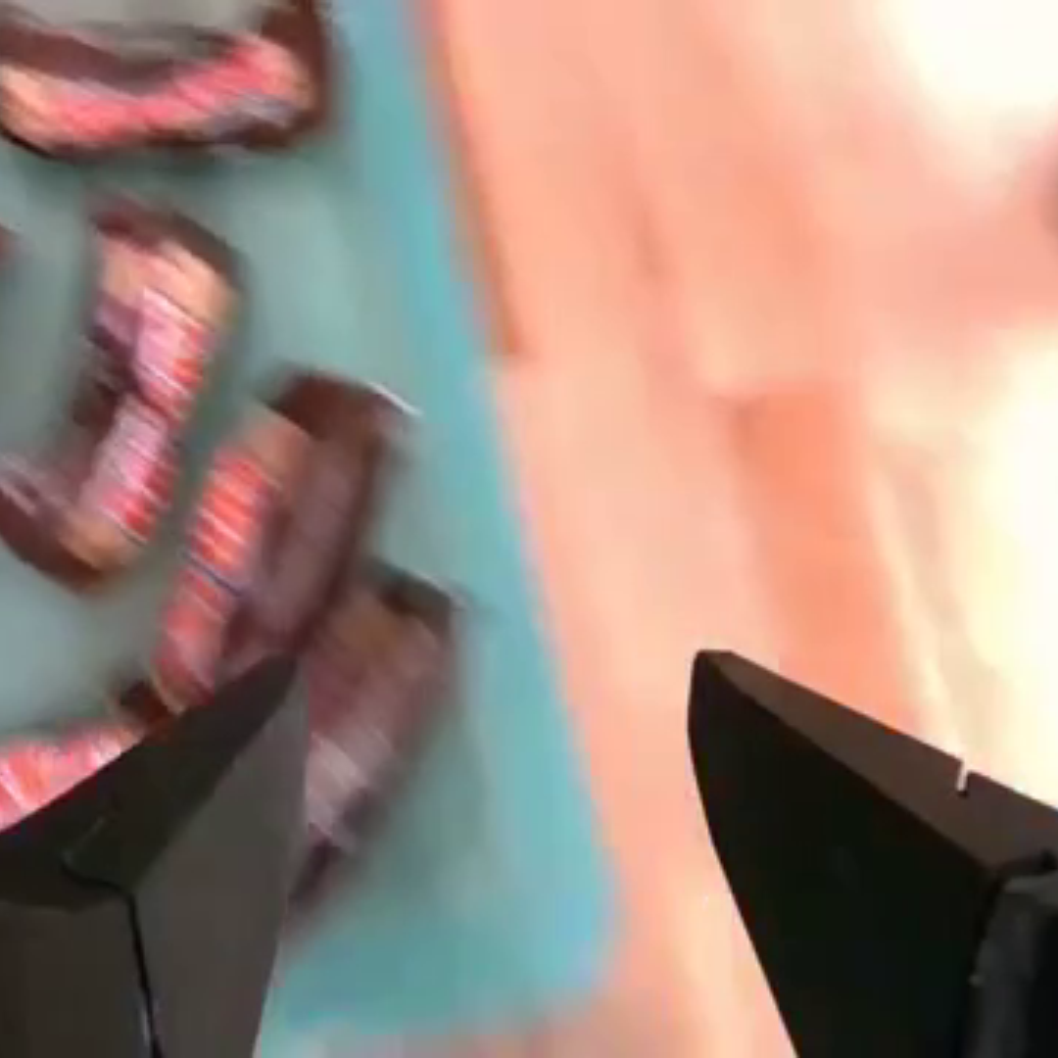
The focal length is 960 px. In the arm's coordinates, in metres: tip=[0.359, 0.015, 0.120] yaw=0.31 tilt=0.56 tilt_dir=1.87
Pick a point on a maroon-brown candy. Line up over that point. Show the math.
Maroon-brown candy: pixel (72, 504)
Spot straight below the gripper: (460, 706)
Error right in the picture ≈ -0.089 m
Error up in the picture ≈ 0.044 m
Picture right, in the arm's axes = (cos(yaw), sin(yaw)) = (cos(0.31), sin(0.31)) = (0.952, 0.305)
Picture up, in the arm's axes = (-sin(yaw), cos(yaw)) = (-0.305, 0.952)
Move = error right × picture right + error up × picture up = -0.089 × (0.952, 0.305) + 0.044 × (-0.305, 0.952) = (-0.098, 0.015) m
Target = tip + move = (0.359, 0.015) + (-0.098, 0.015) = (0.261, 0.030) m
Length of the move = √((-0.098)² + 0.015²) = 0.099 m
Lined up already (within 0.02 m)? 0.099 ≥ 0.02, so no
